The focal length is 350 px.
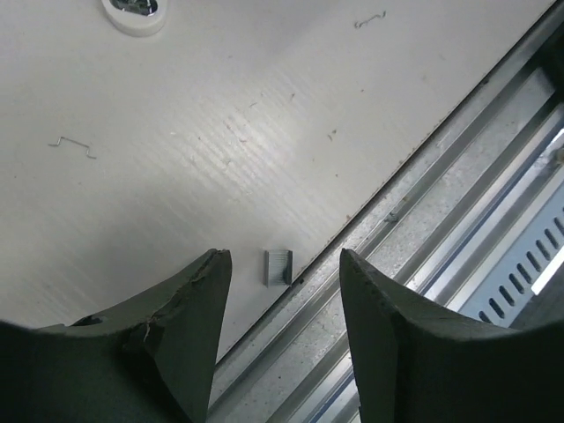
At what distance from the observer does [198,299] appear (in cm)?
10.1

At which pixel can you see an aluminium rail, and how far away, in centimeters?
(423, 220), 20.6 centimeters

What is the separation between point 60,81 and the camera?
151 millimetres

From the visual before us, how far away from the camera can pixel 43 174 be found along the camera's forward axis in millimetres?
150

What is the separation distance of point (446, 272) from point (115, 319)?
193 millimetres

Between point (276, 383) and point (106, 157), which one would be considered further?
point (276, 383)

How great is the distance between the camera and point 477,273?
21.6 centimetres

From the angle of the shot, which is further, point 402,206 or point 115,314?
point 402,206

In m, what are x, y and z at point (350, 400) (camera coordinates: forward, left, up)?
(0.195, -0.039, -0.105)

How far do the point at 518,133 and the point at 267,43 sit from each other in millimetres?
172

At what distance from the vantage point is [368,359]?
0.095 m

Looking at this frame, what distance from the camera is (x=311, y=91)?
182 millimetres

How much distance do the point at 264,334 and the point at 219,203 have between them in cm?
7.2

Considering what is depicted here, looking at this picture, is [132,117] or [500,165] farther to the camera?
[500,165]

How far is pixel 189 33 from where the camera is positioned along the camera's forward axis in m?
0.165

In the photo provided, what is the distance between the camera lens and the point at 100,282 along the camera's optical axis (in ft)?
0.515

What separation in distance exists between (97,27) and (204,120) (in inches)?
2.41

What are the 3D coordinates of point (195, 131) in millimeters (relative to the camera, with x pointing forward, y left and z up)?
(167, 42, 40)
